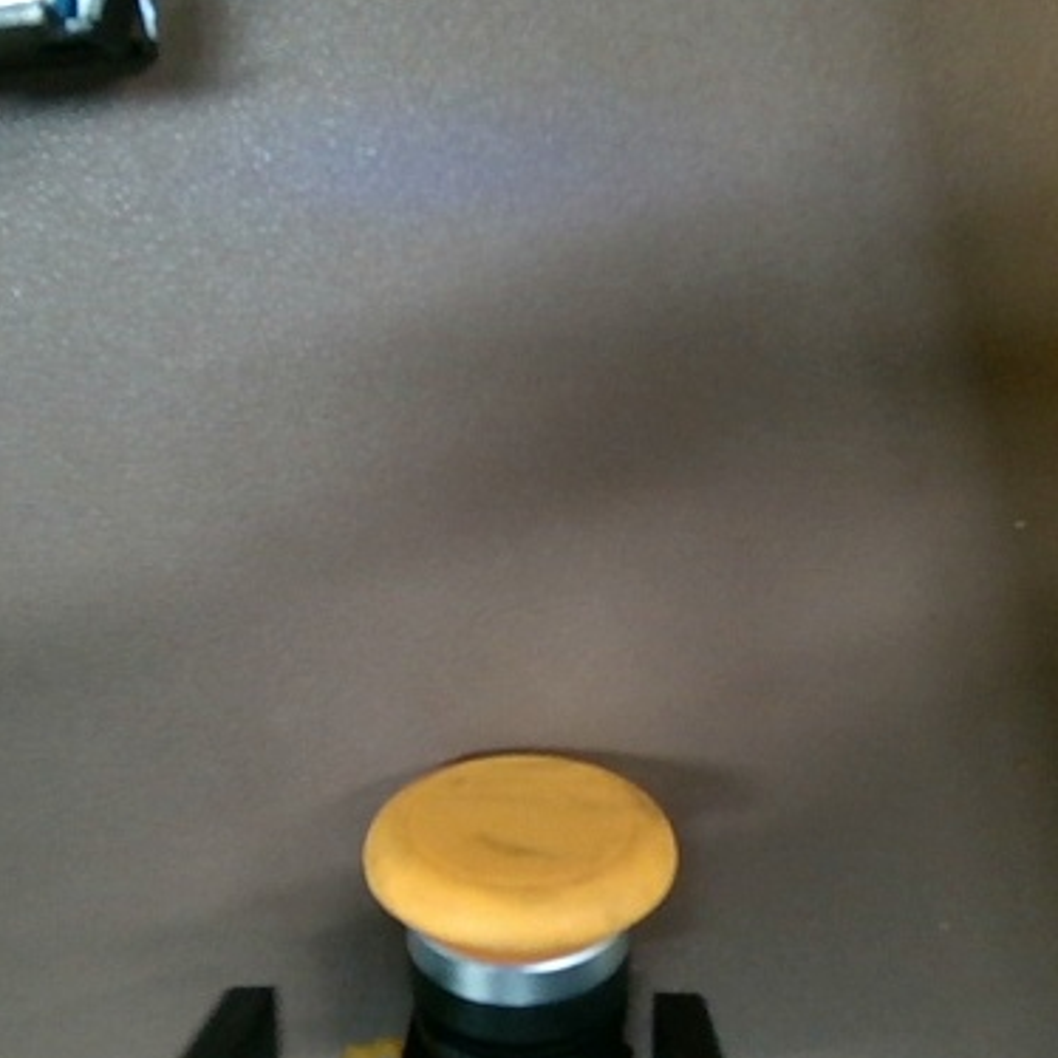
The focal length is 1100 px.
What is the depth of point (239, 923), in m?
0.16
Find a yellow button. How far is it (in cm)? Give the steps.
Location: (521, 858)
Edges: (369, 879), (671, 836)
Span in pixels = sqrt((671 - 369)^2 + (879 - 836)^2) = 305 px
Physical span ≈ 3.8 cm
Distance = focal length * physical span / span in pixels = 1100 * 3.8 / 305 = 13.7 cm
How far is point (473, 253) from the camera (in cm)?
13.0
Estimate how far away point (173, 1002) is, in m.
0.17
